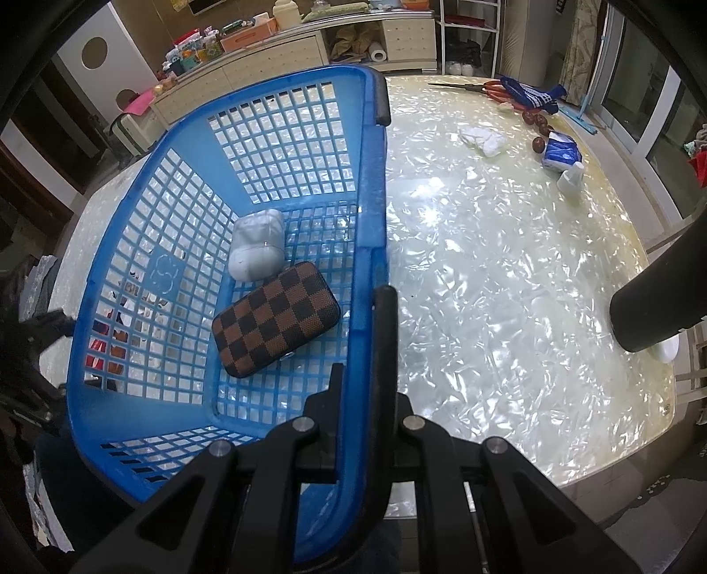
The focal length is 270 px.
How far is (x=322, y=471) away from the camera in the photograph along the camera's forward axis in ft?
0.212

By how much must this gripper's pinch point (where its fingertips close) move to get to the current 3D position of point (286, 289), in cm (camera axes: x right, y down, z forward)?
(-5.3, -4.7, 7.3)

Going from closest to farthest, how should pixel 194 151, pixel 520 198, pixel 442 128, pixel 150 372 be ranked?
pixel 150 372 → pixel 194 151 → pixel 520 198 → pixel 442 128

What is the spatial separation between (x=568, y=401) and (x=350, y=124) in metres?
0.284

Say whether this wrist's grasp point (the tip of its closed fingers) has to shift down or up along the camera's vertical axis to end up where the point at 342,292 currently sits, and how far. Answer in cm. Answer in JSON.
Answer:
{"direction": "up", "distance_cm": 4.5}

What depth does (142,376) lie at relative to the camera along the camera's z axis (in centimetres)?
14.3

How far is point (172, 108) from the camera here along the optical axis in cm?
114.7

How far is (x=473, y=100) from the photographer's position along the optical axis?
30.2 centimetres

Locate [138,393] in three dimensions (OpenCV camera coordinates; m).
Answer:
(-0.153, 0.064, 0.139)

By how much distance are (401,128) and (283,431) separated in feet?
1.151

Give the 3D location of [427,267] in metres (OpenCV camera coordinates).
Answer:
(0.060, -0.030, 0.219)

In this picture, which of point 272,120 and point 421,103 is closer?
point 272,120

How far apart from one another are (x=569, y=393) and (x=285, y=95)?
334 mm

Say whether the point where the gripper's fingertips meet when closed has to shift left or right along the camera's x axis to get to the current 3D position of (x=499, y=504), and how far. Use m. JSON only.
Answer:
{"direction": "right", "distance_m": 0.035}

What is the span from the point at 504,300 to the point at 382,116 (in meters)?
0.166

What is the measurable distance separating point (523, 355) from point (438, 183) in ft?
0.600

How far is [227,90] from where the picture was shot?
3.726ft

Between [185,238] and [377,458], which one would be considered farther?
[185,238]

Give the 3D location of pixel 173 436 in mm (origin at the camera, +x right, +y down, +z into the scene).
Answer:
(-135, 99, 152)

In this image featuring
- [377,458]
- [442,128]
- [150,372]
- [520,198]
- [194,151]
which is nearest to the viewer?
[377,458]

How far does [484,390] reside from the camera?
0.178 metres

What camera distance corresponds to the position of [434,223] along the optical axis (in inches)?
9.17

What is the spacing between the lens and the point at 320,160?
0.744 feet

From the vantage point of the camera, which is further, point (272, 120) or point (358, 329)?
point (272, 120)

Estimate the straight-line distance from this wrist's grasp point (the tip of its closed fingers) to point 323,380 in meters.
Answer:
0.070

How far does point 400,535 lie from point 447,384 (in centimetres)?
12.4

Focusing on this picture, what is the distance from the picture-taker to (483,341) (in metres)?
0.190
